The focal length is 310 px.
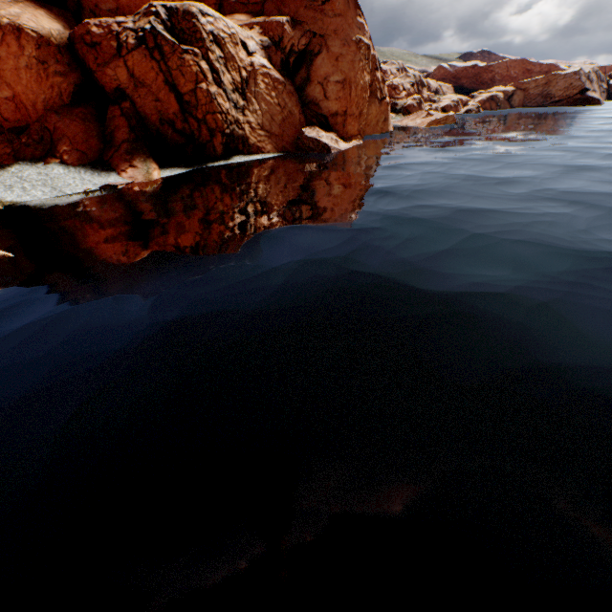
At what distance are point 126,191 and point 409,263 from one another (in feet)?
89.4

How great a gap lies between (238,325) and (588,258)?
1506 centimetres

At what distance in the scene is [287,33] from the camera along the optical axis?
41.5 metres

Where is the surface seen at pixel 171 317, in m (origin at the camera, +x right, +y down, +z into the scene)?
(-4.92, 0.44, 11.21)

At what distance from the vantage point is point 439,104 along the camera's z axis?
262 ft

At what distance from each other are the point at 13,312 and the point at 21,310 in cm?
25

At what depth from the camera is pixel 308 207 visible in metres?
21.4

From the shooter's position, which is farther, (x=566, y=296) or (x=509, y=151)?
(x=509, y=151)

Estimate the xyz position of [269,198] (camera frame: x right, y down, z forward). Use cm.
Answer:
(-286, -837, 2380)

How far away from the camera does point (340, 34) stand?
4384 cm

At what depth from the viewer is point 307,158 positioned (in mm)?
37844

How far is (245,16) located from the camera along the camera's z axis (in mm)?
44469

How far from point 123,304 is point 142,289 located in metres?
1.16

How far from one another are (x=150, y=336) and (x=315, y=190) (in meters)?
18.9

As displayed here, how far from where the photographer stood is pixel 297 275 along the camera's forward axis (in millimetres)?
13445

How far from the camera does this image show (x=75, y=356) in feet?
32.4

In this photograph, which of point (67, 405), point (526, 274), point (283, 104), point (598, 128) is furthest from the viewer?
point (598, 128)

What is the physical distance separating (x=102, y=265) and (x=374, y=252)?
13592 millimetres

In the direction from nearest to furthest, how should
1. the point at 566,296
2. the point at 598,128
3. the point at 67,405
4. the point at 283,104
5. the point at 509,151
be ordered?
the point at 67,405 → the point at 566,296 → the point at 509,151 → the point at 283,104 → the point at 598,128

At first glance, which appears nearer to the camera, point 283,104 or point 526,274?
point 526,274

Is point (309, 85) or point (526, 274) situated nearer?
point (526, 274)

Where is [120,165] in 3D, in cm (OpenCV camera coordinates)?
(-1969, -1491, 3256)

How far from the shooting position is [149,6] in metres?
33.7
